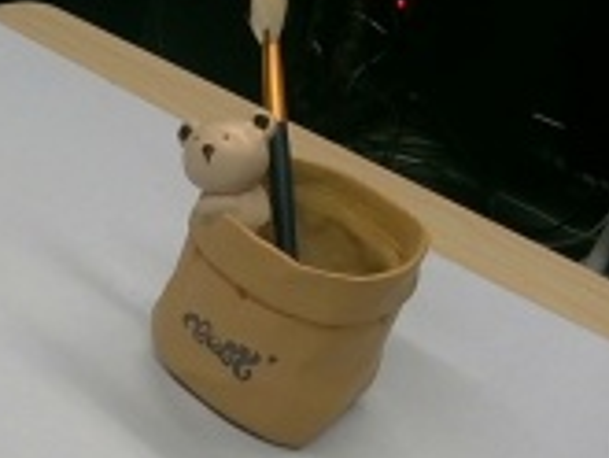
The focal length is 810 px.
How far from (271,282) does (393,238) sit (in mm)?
58

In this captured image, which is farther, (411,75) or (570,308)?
(411,75)

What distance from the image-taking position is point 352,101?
6.596 feet

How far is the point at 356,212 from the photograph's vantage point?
299 millimetres

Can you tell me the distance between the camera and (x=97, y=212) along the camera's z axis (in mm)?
382

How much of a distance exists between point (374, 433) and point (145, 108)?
0.891 feet

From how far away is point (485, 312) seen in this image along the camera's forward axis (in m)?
0.38

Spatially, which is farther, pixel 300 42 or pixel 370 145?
pixel 370 145

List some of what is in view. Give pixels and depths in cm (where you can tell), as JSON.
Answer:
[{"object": "brush", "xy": [274, 101]}, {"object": "pot", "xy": [286, 323], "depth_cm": 25.3}]

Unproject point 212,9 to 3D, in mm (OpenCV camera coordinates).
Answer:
(-195, -456, 1680)

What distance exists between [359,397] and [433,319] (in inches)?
2.77

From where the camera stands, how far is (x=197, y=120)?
539mm

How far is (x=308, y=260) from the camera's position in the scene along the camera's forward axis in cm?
31.5

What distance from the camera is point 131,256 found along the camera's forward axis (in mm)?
357

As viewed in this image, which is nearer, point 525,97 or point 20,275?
point 20,275

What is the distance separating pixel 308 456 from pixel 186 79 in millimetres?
376

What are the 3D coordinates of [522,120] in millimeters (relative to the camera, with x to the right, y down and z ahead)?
(499, -254, 2030)

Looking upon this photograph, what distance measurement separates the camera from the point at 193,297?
0.27 meters
